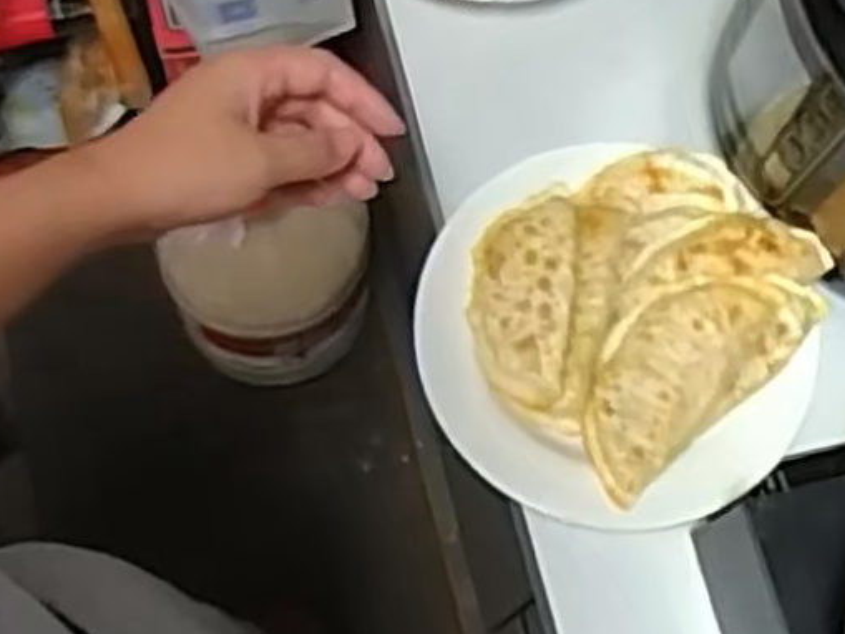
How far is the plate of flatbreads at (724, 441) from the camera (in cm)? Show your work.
Edge pixels: (415, 337), (820, 337)
Physical span ≈ 22.5 cm
Apparent span = 820 − 415 = 405 px
Focal length ≈ 1220 px
Distance = focal length × physical span ÷ apparent span = 1220 × 22.5 ÷ 405 = 67.8 cm
